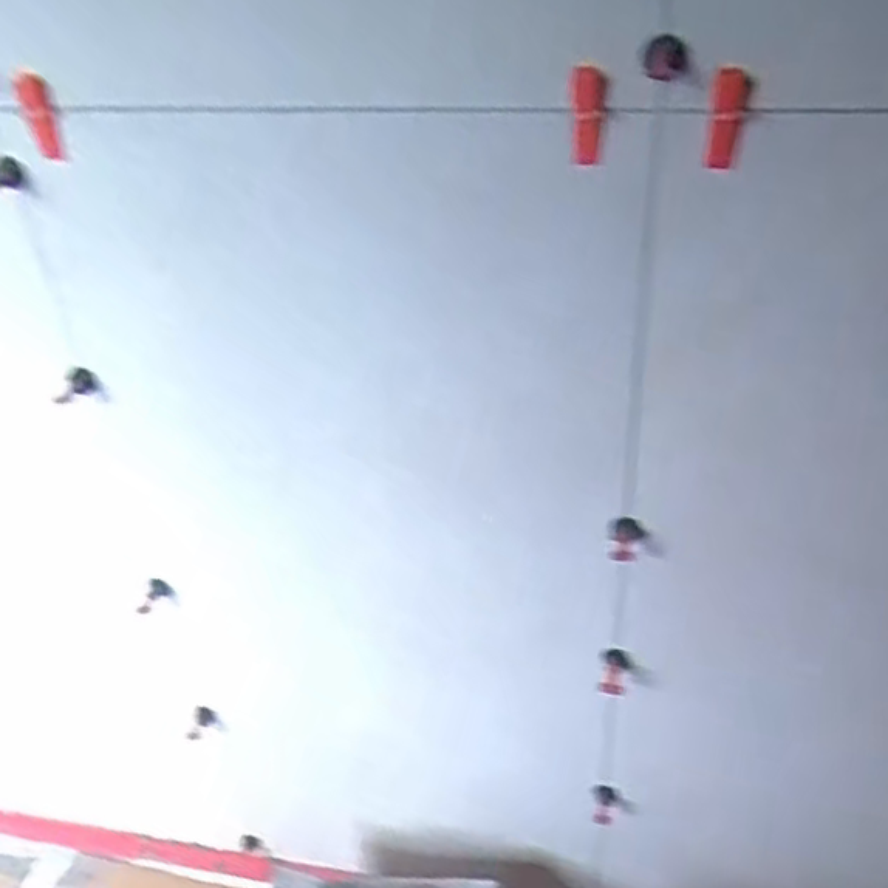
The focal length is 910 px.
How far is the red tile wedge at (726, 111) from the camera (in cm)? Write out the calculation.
Edges: (737, 66), (715, 170)
Real size ≈ 7.1 cm
Apparent size = √((737 − 715)² + (170 − 66)²) = 106 px
Distance = focal length × real size / apparent size = 910 × 7.1 / 106 = 61.0 cm
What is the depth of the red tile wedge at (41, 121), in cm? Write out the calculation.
Edges: (23, 70), (57, 161)
Real size ≈ 8.5 cm
Apparent size = √((57 − 23)² + (161 − 70)²) = 97 px
Distance = focal length × real size / apparent size = 910 × 8.5 / 97 = 79.7 cm
